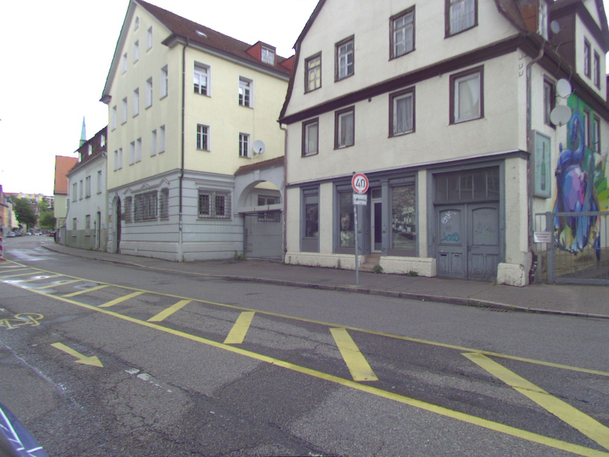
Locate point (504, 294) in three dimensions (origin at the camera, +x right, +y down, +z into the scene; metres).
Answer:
(4.78, 1.54, 9.09)

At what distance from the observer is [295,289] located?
1102 cm

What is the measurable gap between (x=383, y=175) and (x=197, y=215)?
10.3 metres

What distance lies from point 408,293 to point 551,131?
24.6 feet

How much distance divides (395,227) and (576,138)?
7413mm

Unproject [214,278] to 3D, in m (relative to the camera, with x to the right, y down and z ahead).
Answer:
(-3.30, 1.78, 13.96)

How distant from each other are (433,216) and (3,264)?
66.9 feet

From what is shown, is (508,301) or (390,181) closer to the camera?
(508,301)

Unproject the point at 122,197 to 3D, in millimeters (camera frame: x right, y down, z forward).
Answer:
(-12245, -2055, 25517)

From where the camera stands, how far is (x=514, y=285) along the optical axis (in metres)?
10.3

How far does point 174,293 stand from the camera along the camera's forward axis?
9649 millimetres

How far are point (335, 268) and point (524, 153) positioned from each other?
7.65 meters

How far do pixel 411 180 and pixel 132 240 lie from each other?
18.3 meters

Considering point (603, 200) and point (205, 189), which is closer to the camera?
point (603, 200)

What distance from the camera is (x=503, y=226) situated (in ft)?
35.5

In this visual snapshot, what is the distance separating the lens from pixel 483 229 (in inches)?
451

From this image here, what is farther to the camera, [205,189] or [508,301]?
[205,189]

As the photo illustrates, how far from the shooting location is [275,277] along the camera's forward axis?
42.7 feet

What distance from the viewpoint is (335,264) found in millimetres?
15272

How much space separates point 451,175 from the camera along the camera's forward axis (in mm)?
12249

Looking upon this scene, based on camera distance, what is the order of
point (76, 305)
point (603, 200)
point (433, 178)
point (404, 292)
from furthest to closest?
1. point (603, 200)
2. point (433, 178)
3. point (404, 292)
4. point (76, 305)

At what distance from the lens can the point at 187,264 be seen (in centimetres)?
1833

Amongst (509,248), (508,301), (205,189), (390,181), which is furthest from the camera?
(205,189)
